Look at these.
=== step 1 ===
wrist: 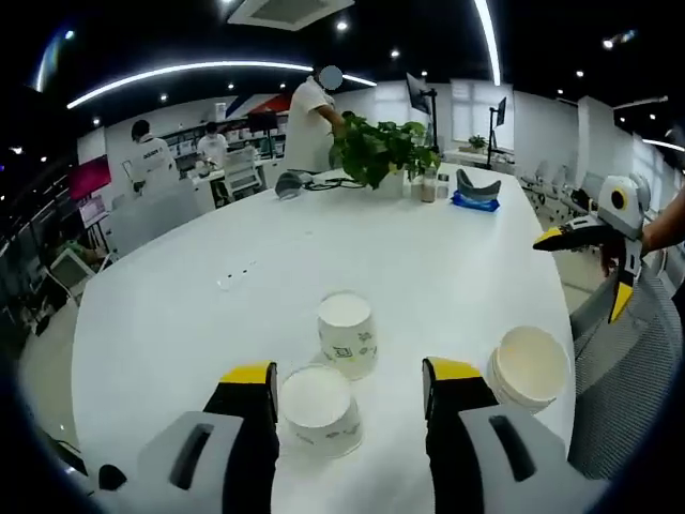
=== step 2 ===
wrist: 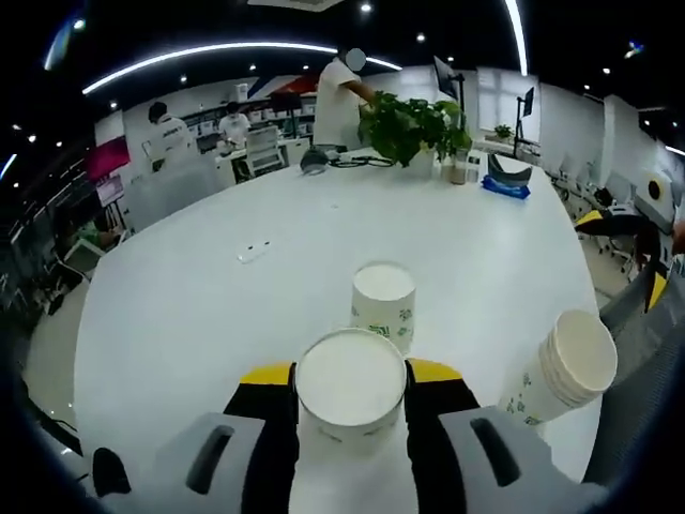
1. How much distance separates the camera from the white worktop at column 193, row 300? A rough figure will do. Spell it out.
twenty-nine centimetres
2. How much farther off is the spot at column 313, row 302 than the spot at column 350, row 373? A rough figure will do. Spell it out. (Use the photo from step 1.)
twelve centimetres
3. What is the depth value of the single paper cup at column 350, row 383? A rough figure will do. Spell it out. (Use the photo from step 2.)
nine centimetres
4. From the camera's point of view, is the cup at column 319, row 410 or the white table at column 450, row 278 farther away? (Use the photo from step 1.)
the white table
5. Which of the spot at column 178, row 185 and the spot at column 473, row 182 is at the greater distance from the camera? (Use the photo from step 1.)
the spot at column 473, row 182
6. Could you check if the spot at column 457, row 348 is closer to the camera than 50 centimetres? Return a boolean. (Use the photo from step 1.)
true
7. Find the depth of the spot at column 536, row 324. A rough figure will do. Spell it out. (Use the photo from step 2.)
twenty-one centimetres
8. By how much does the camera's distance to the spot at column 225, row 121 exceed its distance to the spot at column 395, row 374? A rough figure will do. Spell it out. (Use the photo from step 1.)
three hundred seventy-six centimetres
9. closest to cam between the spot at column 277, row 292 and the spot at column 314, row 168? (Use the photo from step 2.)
the spot at column 277, row 292
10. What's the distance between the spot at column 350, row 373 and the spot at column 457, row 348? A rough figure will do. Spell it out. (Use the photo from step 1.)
fourteen centimetres
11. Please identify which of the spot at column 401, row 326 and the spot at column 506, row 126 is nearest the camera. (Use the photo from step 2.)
the spot at column 401, row 326
